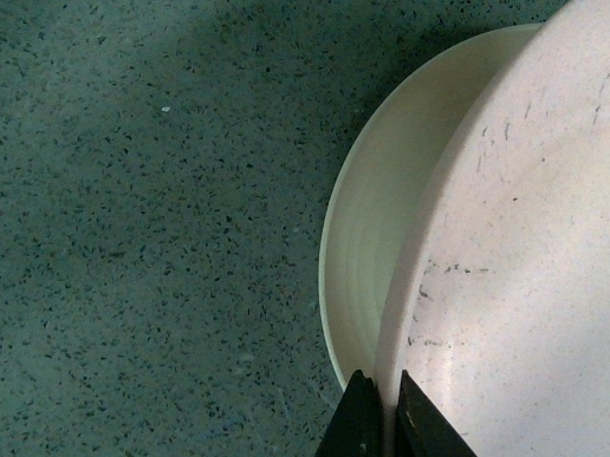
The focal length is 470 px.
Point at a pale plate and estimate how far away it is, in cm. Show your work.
Location: (387, 169)
Endpoints: (325, 337), (467, 40)
Span in pixels = √((467 - 325)² + (337 - 40)²) = 329 px
Real span ≈ 13.7 cm
Distance = focal length · real span / span in pixels = 470 · 13.7 / 329 = 19.6 cm
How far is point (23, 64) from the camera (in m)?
0.192
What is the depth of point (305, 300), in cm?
21.4
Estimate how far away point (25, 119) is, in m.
0.193
